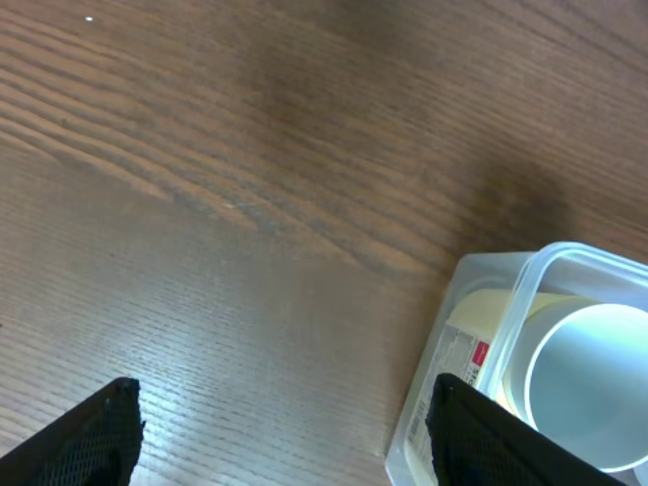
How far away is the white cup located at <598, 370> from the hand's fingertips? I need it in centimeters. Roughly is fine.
From the fingertips, the distance to the white cup located at <598, 370> comes to 22 centimeters.
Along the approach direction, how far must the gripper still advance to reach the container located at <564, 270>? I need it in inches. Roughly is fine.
Along where the gripper points, the separation between its tips and the container located at <564, 270> is 5 inches.
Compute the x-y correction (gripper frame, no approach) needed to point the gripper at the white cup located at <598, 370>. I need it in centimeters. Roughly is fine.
The alignment correction needed for the white cup located at <598, 370> in the tool frame is 17 centimeters to the right and 9 centimeters down.
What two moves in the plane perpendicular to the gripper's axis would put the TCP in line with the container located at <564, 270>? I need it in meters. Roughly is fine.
Aligning the claw with the container located at <564, 270> in the gripper's own frame takes 0.15 meters to the right and 0.04 meters down.
